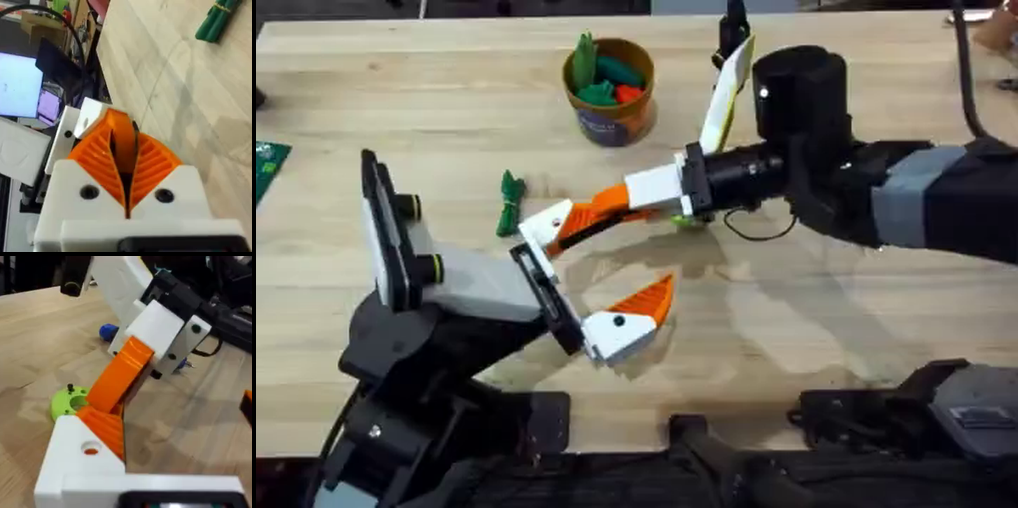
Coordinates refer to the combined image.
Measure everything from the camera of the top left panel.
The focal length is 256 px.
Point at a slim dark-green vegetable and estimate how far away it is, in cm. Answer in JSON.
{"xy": [218, 19], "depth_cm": 31.0}
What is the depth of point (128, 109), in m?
0.578
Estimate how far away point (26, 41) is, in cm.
245.7
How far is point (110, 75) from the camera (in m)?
0.710
